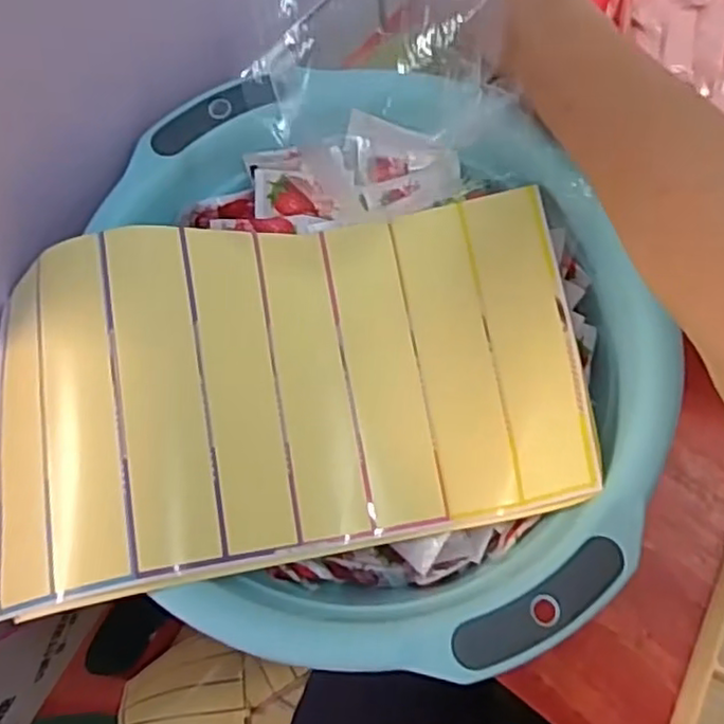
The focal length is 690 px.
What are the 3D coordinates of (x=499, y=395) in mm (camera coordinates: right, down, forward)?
(74, 18, 371)

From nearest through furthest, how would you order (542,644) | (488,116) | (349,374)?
1. (542,644)
2. (488,116)
3. (349,374)

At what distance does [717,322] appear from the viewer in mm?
254

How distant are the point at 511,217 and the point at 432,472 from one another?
148 mm

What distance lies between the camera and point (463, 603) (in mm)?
310

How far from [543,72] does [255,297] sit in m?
0.183

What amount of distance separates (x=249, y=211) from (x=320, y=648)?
24.7 cm

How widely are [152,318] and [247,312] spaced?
0.048m

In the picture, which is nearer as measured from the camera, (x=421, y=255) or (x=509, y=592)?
(x=509, y=592)

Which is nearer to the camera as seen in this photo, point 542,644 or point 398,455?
point 542,644

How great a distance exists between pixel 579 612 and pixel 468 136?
0.233m

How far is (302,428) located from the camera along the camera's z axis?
1.191 feet

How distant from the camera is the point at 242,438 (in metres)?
0.346

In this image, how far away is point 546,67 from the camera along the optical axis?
329 millimetres

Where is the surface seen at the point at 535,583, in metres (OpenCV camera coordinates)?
(0.077, 0.098, 0.305)

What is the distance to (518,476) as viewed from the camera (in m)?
0.354

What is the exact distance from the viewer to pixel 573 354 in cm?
35.6

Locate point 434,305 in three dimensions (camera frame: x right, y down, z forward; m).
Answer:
(0.041, -0.032, 0.387)

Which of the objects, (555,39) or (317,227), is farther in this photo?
(317,227)

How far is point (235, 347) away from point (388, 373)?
84mm

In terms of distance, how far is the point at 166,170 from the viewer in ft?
1.246

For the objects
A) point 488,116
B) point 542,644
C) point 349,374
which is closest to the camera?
point 542,644

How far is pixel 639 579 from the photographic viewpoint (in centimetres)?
39.8
